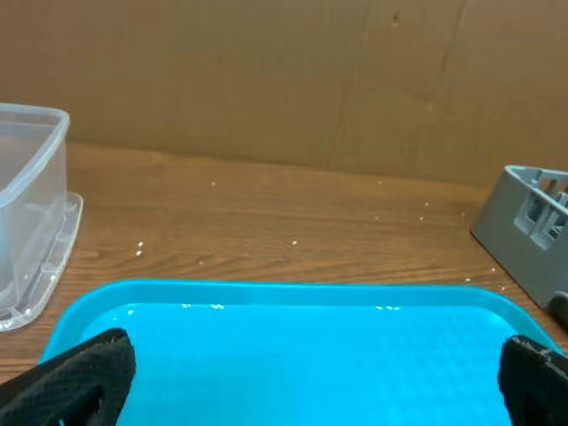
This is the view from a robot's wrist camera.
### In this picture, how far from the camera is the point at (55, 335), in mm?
Roughly 270 millimeters.

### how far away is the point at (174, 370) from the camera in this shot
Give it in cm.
Approximately 27.7 centimeters.

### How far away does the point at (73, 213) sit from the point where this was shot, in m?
Close to 0.416 meters.

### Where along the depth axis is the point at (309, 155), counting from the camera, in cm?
It's roughly 63.2 centimeters from the lens.

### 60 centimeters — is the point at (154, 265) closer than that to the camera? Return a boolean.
True

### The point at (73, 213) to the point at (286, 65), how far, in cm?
Looks like 33.5 centimeters.

